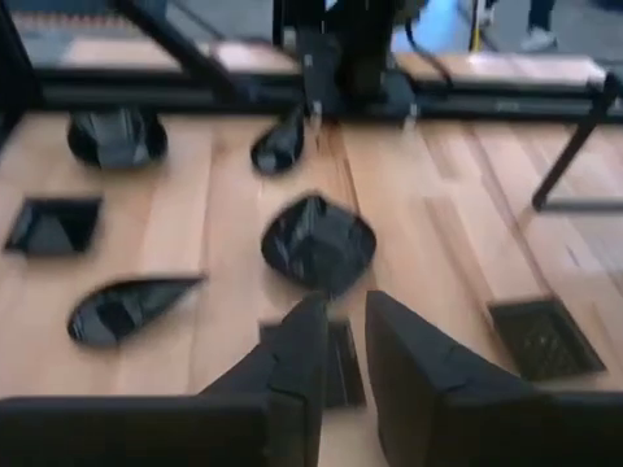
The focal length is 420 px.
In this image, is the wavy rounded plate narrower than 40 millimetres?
no
